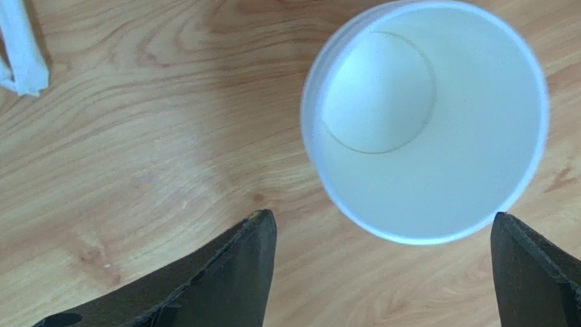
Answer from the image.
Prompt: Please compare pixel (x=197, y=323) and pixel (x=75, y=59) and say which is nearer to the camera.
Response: pixel (x=197, y=323)

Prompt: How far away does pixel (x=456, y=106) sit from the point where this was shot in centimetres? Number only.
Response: 24.3

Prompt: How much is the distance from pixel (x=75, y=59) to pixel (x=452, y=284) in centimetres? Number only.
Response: 25.3

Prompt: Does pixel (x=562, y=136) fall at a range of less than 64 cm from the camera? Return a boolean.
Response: True

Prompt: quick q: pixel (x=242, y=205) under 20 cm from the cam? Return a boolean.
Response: False

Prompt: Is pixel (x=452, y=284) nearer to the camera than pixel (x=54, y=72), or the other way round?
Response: pixel (x=54, y=72)

